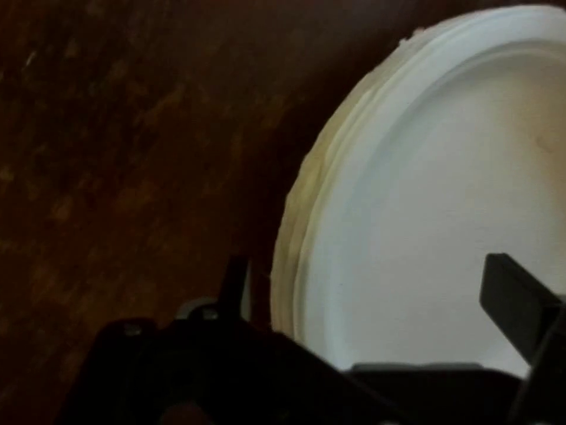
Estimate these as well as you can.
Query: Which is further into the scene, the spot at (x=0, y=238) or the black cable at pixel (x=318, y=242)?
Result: Not found.
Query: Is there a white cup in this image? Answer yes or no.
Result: No.
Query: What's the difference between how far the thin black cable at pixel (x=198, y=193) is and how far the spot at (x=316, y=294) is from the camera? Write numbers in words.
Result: No thin black cable visible.
